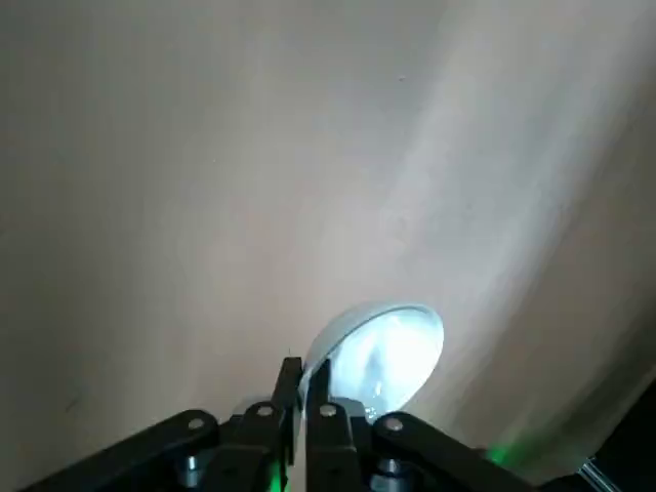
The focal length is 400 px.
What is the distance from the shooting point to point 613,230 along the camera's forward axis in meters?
0.608

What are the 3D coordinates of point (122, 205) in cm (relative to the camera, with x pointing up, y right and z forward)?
(3.4, -15.3, 29.2)

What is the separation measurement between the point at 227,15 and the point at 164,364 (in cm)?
29.9

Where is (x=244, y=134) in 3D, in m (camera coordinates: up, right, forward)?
(0.090, -0.066, 0.306)

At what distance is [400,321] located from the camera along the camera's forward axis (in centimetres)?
15.8

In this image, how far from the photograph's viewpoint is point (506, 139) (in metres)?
0.425

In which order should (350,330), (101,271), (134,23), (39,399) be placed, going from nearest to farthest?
(350,330), (134,23), (101,271), (39,399)

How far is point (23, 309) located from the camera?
29.6 cm

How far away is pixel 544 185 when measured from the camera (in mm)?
487

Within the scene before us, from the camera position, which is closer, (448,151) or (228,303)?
(228,303)

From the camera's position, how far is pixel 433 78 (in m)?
0.352

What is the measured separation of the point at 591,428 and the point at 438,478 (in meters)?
1.235

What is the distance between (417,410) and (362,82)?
491mm

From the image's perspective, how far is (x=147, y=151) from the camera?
28.2cm

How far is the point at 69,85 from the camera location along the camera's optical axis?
0.246m

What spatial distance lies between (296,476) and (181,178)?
42.8cm

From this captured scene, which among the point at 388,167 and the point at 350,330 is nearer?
the point at 350,330

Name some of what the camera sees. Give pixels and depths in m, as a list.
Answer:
- glossy white shallow crucible (386, 346): 0.163 m
